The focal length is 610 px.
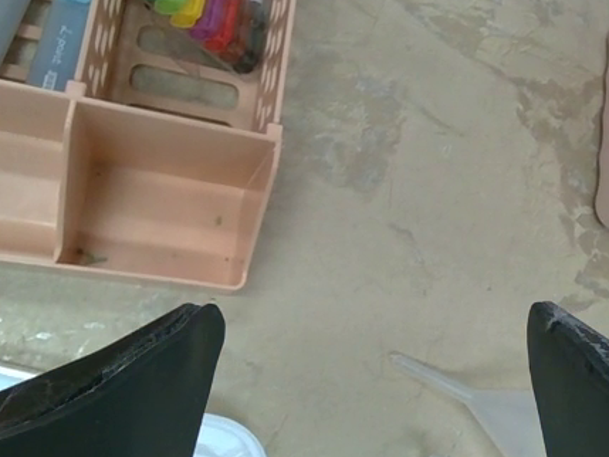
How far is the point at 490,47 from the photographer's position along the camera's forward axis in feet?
1.357

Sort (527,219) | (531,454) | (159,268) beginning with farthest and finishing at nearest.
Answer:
(527,219)
(531,454)
(159,268)

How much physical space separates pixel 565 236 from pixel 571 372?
0.324 m

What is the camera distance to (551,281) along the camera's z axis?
0.392 metres

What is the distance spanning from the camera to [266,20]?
0.354 metres

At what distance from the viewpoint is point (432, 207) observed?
381mm

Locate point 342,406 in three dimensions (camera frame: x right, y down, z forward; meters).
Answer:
(0.023, 0.100, 0.346)

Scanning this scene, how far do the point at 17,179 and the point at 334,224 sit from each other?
162 millimetres

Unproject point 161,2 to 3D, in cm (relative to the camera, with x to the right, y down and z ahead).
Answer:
(-6.5, -10.6, 29.5)

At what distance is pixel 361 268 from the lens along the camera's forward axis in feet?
1.191

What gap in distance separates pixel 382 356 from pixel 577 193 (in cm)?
18.6

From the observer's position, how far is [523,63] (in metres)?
0.417

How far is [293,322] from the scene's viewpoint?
0.348m

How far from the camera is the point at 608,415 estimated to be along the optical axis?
0.087 m

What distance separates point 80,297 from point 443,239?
0.207 m

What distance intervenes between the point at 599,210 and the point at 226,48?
0.274m

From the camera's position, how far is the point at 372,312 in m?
0.360

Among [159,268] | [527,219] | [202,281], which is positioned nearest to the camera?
[202,281]

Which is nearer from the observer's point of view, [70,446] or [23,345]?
[70,446]

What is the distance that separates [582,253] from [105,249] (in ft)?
0.991

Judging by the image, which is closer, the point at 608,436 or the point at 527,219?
the point at 608,436

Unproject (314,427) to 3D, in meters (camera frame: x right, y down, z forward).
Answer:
(0.007, 0.109, 0.341)

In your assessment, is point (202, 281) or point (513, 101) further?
point (513, 101)
